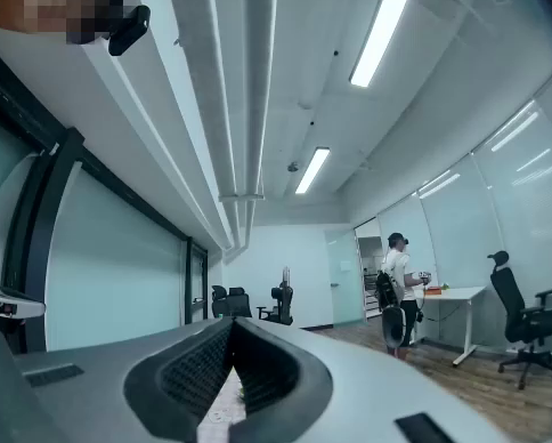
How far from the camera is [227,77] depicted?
1473 millimetres

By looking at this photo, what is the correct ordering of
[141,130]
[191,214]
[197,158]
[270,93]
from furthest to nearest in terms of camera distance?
[270,93] → [191,214] → [197,158] → [141,130]

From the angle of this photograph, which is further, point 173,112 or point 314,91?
point 314,91

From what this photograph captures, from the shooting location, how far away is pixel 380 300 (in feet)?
6.034

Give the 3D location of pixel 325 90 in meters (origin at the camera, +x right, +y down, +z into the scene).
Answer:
(0.671, -1.606, 1.892)

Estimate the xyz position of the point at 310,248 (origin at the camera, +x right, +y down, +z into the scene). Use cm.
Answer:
(81.2, 61.2, 399.9)

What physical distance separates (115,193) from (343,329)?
13.922 ft

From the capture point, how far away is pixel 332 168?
11.475 feet

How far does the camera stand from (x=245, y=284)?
3501 mm

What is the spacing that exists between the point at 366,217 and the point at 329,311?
7.193 ft

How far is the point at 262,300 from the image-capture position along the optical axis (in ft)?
11.298

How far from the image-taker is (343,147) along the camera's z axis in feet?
9.655

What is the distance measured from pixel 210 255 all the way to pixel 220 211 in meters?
1.039

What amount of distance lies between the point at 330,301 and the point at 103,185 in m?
4.172

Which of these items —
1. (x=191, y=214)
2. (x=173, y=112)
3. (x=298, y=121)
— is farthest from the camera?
(x=298, y=121)

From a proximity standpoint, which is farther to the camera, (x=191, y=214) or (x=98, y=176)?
(x=191, y=214)

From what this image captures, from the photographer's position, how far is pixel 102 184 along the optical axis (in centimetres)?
61.8

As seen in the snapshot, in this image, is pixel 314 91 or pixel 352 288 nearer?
pixel 314 91

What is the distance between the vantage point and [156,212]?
1129 mm

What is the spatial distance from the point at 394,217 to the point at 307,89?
259.8cm

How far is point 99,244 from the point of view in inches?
23.27

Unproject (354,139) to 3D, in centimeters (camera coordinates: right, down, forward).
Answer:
(135.5, -137.0, 277.4)

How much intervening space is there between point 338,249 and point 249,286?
7.327 ft
